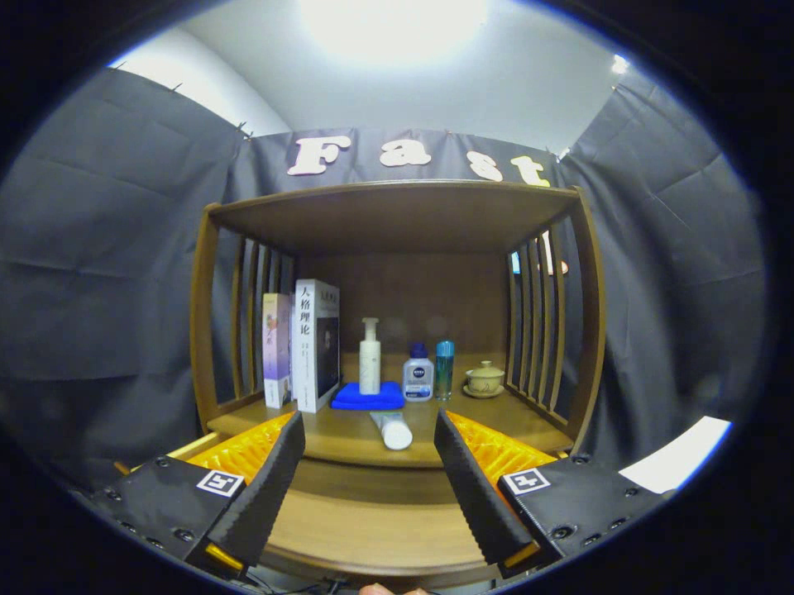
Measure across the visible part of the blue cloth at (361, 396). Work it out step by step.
Real size ≈ 12.3 cm
Edges: (334, 397), (402, 395)
Size in the image = √((402 − 334)² + (397 − 395)²) = 68 px
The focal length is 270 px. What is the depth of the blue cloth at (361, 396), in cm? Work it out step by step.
Depth = focal length × real size ÷ size in the image = 270 × 12.3 ÷ 68 = 48.8 cm
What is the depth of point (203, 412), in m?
0.321
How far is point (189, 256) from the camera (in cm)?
79.9
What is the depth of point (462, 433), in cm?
11.6
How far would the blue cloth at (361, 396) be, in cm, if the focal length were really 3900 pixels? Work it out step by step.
Depth = focal length × real size ÷ size in the image = 3900 × 12.3 ÷ 68 = 705.4 cm
